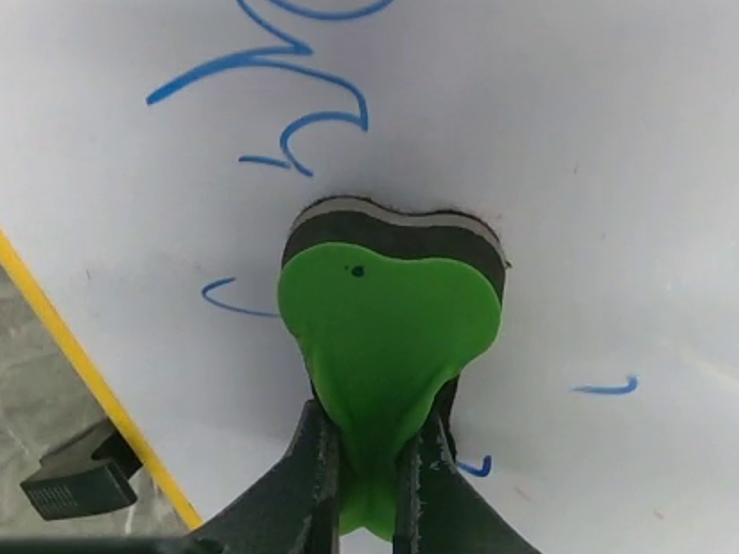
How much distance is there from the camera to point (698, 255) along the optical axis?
118mm

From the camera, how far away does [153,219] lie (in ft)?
0.460

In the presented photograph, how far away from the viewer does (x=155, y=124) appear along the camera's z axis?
0.423 feet

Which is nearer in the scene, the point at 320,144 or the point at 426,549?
the point at 426,549

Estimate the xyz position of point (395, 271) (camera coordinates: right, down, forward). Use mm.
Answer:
(4, -1, 109)

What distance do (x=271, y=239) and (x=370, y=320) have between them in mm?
33

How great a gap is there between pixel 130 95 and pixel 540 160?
0.072 meters

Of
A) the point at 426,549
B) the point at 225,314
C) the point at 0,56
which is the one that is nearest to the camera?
the point at 426,549

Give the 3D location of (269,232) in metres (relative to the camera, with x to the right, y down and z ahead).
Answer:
(-0.019, -0.008, 0.135)

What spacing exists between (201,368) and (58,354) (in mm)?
58

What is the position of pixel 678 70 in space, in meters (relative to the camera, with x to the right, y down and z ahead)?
(0.046, -0.031, 0.104)

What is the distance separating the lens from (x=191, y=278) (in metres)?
0.146

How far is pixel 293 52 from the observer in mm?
116

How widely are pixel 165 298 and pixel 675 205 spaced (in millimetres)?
102

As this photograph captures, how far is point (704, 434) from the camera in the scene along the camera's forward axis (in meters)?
0.139

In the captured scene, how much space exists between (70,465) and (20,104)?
97 millimetres

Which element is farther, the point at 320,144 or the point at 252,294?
the point at 252,294

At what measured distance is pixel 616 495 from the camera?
0.155 m

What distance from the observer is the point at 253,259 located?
0.139m

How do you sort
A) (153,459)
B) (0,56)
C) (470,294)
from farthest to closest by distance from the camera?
(153,459)
(0,56)
(470,294)

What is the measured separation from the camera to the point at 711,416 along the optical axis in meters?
0.136

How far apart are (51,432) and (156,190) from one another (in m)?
0.100

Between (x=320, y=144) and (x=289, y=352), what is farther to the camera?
(x=289, y=352)
